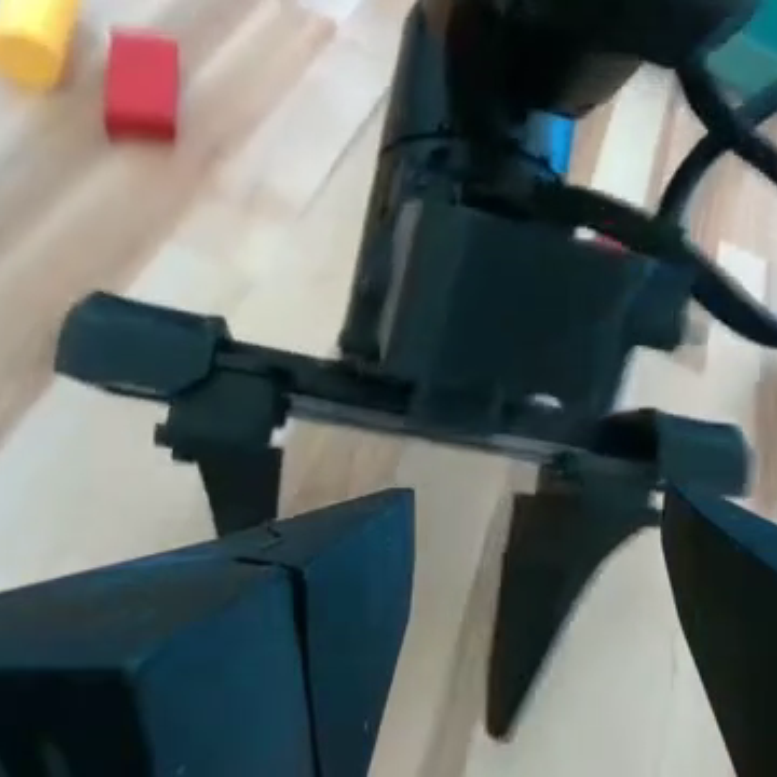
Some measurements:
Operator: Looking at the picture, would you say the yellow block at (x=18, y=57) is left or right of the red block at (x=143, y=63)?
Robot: Left
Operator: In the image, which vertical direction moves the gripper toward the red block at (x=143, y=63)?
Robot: Up
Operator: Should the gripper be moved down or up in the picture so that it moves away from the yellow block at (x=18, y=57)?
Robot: Down
